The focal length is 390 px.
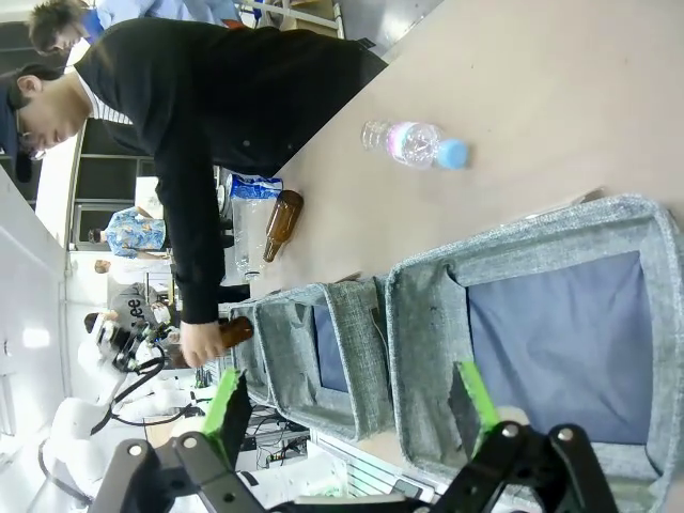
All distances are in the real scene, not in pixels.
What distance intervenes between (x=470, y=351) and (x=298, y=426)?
2.313 m

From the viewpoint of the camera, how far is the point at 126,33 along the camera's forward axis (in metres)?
0.537

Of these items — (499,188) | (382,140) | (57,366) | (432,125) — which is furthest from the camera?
(57,366)

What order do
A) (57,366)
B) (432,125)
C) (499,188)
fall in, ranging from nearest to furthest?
(499,188) < (432,125) < (57,366)

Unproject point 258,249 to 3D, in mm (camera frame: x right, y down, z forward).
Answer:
(-237, -37, 1066)

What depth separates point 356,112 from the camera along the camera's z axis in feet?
2.003

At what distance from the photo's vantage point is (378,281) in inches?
21.37

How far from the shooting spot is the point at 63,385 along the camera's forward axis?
418.9 cm

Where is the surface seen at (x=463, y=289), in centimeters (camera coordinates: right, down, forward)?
(13.2, 2.9, 40.5)

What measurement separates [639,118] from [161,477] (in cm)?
37.4

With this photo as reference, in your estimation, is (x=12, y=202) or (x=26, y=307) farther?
(x=26, y=307)

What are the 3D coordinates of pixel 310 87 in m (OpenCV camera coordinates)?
(-0.071, -0.390, 0.791)

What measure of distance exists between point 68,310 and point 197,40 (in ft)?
18.558

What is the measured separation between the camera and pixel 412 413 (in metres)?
0.388

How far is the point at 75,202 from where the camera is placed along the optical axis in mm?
4861

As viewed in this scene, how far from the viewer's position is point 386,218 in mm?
546

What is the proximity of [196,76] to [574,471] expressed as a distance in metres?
0.799

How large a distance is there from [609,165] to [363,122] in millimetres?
409

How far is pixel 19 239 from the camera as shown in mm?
3229

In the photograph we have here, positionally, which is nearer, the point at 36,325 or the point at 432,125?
the point at 432,125

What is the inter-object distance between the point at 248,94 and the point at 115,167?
5.679 m

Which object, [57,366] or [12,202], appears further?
[57,366]

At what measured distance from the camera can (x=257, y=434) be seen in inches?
90.88
